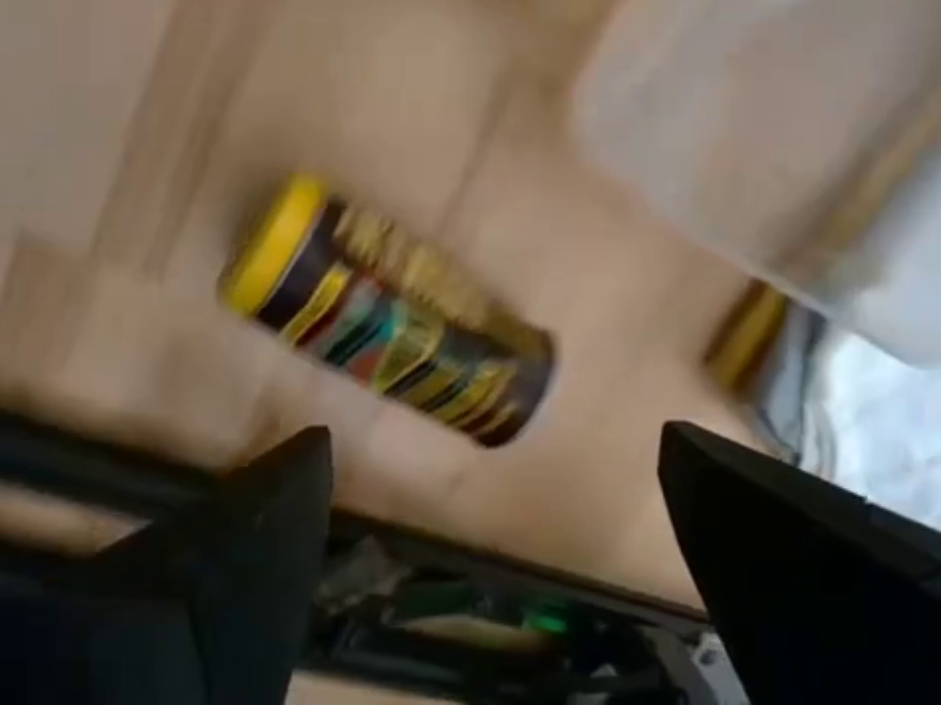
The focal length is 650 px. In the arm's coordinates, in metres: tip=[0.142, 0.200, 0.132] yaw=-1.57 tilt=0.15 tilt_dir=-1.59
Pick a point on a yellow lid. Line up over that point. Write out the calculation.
Yellow lid: at (255, 275)
Going straight down, the gripper lands at: (424, 296)
Gap right in the image ~ -0.049 m
Gap up in the image ~ 0.011 m
Image right, in the arm's axes = (cos(yaw), sin(yaw)) = (cos(-1.57), sin(-1.57)) = (0.001, -1.000)
Image up, in the arm's axes = (-sin(yaw), cos(yaw)) = (1.000, 0.001)
Move = gap right * image right + gap up * image up = -0.049 * (0.001, -1.000) + 0.011 * (1.000, 0.001) = (0.011, 0.049) m
Goal = tip + move = (0.142, 0.200) + (0.011, 0.049) = (0.153, 0.249) m
Distance to move = sqrt(0.011**2 + 0.049**2) = 0.050 m
Lined up to begin with (within 0.02 m)? 0.050 >= 0.02, so no
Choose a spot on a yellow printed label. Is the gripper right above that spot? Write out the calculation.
Yellow printed label: at (334, 279)
Going straight down, the gripper lands at: (424, 296)
Gap right in the image ~ -0.027 m
Gap up in the image ~ 0.008 m
Image right, in the arm's axes = (cos(yaw), sin(yaw)) = (cos(-1.57), sin(-1.57)) = (0.001, -1.000)
Image up, in the arm's axes = (-sin(yaw), cos(yaw)) = (1.000, 0.001)
Move = gap right * image right + gap up * image up = -0.027 * (0.001, -1.000) + 0.008 * (1.000, 0.001) = (0.008, 0.027) m
Goal = tip + move = (0.142, 0.200) + (0.008, 0.027) = (0.150, 0.227) m
Distance to move = sqrt(0.008**2 + 0.027**2) = 0.028 m
Lined up (within 0.02 m)? 0.028 >= 0.02, so no
